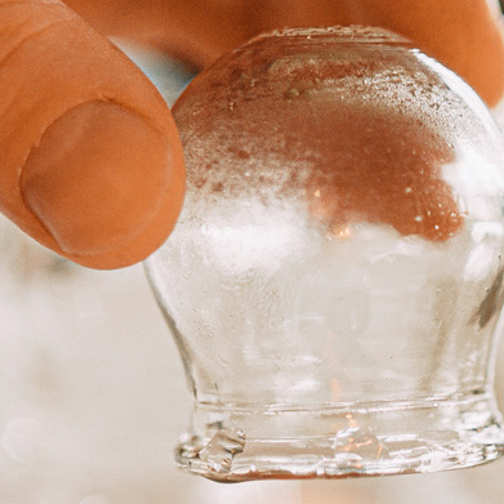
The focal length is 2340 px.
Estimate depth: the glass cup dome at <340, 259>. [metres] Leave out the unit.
0.258
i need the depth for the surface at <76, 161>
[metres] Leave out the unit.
0.255
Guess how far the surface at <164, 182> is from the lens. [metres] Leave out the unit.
0.254
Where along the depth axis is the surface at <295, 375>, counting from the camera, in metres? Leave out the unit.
0.268
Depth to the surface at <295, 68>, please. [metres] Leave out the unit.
0.266
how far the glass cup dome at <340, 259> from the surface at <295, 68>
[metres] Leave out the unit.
0.024
